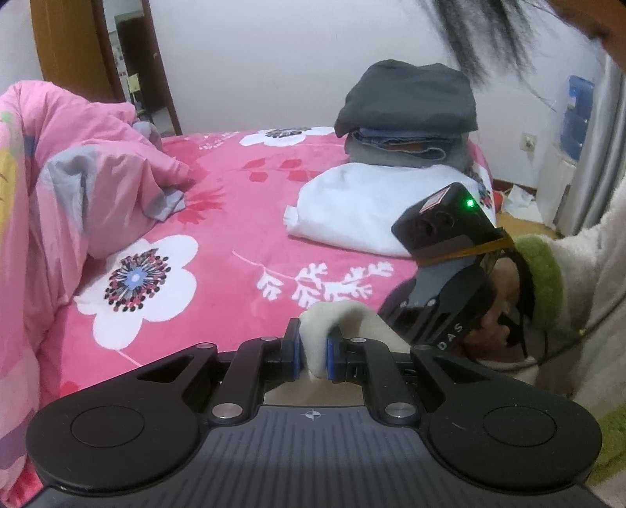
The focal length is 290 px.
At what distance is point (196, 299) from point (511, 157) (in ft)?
4.779

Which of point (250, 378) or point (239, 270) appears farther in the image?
point (239, 270)

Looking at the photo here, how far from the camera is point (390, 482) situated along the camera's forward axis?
42 millimetres

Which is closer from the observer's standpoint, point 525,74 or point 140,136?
point 140,136

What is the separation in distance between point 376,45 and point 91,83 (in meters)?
2.209

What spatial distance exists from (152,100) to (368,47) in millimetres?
2344

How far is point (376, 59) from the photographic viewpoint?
1.087 m

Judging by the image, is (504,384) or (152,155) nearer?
(504,384)

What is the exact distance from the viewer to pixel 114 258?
44.0 cm

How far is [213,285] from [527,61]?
1.439 meters

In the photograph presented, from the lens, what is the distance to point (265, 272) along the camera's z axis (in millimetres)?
381

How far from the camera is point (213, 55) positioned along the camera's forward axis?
1313mm

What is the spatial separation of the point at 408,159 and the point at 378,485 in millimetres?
492

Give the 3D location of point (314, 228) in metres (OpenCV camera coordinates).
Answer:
(0.001, -0.039, 0.397)

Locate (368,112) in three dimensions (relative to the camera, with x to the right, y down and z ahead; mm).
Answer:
(91, -242, 442)

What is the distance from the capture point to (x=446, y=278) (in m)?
0.217

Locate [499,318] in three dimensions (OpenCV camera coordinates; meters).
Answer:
(0.172, 0.057, 0.228)

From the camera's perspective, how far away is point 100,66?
154.4 centimetres

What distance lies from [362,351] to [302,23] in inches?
58.55

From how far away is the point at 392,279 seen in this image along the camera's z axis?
0.341m

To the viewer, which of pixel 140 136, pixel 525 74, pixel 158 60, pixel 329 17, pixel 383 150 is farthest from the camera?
pixel 158 60

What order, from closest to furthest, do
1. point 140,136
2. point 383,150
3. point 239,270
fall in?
point 239,270 → point 383,150 → point 140,136

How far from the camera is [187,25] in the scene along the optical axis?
119.5 cm
